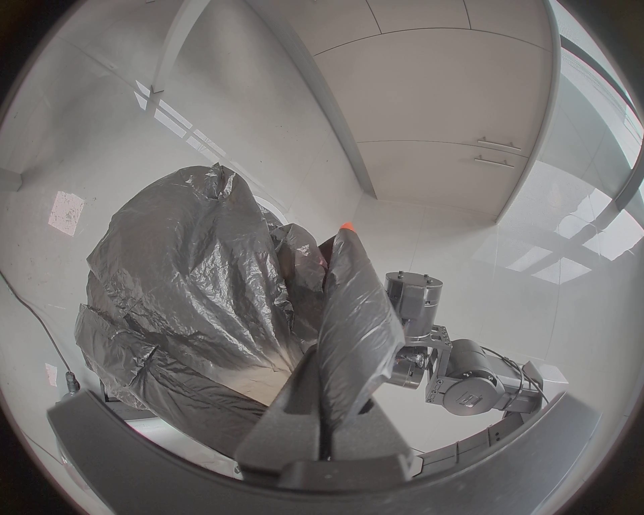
farther from camera (the spot at pixel 456,269 vs the spot at pixel 252,117) ... The spot at pixel 456,269
the spot at pixel 418,158 distance from viewpoint ... 58.3 cm
the spot at pixel 376,208-the spot at pixel 357,139 closer to camera ... The spot at pixel 357,139
